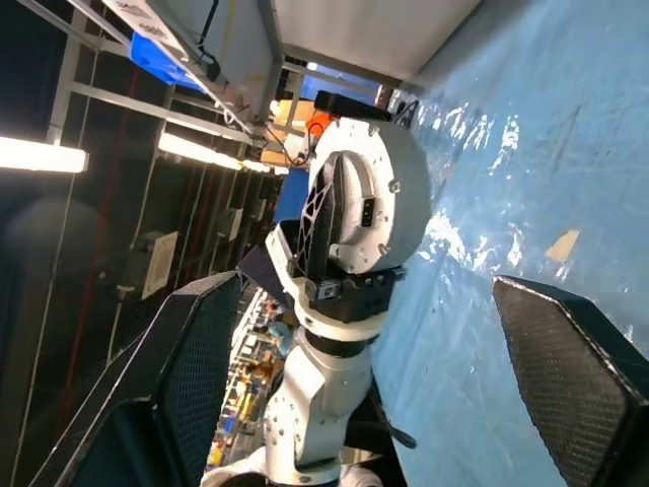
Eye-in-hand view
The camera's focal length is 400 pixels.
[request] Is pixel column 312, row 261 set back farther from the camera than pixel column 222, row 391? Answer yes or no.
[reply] Yes.
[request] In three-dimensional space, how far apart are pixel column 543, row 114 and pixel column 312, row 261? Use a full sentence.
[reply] Pixel column 312, row 261 lies at a distance from pixel column 543, row 114 of about 30.1 cm.
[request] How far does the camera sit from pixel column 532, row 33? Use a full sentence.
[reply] The distance between the lens and pixel column 532, row 33 is 45.1 cm.
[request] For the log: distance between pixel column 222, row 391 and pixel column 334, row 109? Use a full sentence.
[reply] Between pixel column 222, row 391 and pixel column 334, row 109, the distance is 120.4 cm.
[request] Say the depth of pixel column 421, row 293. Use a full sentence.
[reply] Relative to the camera, pixel column 421, row 293 sits at a depth of 55.6 cm.
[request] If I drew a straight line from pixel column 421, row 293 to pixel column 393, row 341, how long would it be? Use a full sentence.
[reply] The actual distance between pixel column 421, row 293 and pixel column 393, row 341 is close to 9.8 cm.
